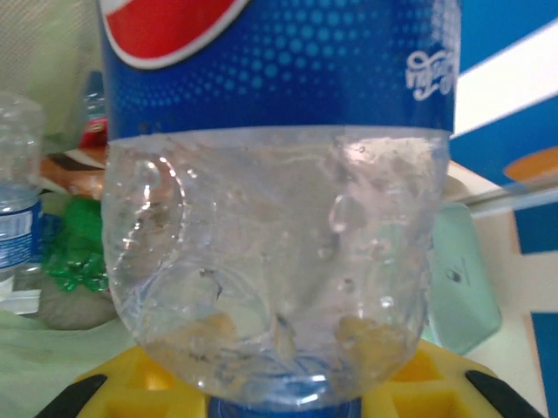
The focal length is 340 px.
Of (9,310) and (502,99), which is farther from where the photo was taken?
(502,99)

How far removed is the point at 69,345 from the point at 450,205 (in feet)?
2.083

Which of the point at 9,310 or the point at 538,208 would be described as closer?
the point at 9,310

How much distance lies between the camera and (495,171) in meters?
0.649

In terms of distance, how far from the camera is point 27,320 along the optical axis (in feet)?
1.040

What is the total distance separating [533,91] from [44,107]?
1.850 feet

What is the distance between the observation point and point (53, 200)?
32.2 cm

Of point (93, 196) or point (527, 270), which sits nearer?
point (93, 196)

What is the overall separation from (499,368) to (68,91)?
0.839m

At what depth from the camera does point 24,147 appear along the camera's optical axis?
24.3 cm

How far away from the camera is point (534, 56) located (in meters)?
0.389

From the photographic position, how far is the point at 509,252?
2.321 feet

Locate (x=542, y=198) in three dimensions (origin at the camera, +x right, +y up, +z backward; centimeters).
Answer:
(52.0, 2.1, -67.0)

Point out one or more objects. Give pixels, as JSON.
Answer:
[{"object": "clear blue-labelled bottle", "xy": [279, 261]}]

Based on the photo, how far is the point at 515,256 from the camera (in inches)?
27.41

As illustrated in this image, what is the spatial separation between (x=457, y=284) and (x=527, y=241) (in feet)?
0.696

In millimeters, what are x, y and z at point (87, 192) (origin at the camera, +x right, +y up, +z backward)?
(-162, 14, -288)

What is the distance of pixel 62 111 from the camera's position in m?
0.329
